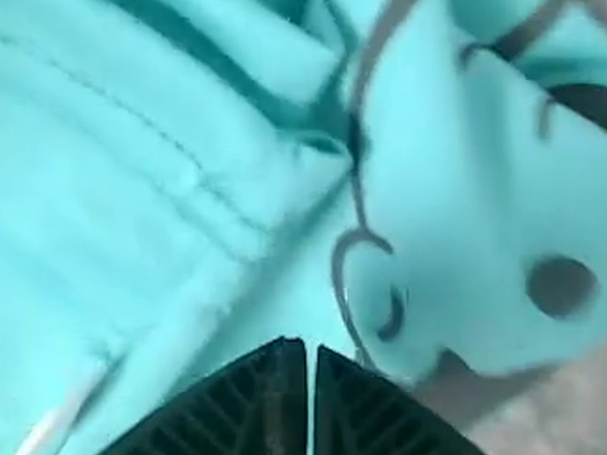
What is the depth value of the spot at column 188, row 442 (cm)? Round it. 11
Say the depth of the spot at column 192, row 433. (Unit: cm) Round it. 11
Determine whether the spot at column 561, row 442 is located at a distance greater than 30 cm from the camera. no
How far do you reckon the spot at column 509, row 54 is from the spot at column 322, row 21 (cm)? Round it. 3
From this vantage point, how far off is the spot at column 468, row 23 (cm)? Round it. 13
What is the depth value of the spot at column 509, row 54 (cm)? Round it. 13
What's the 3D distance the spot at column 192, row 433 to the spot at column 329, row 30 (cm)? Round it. 6
